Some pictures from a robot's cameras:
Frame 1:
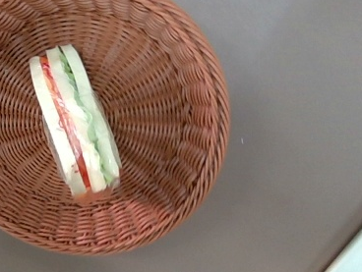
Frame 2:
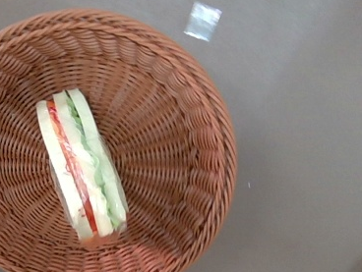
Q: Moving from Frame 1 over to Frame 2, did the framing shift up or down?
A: up
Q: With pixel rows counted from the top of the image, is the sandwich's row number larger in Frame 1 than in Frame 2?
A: no
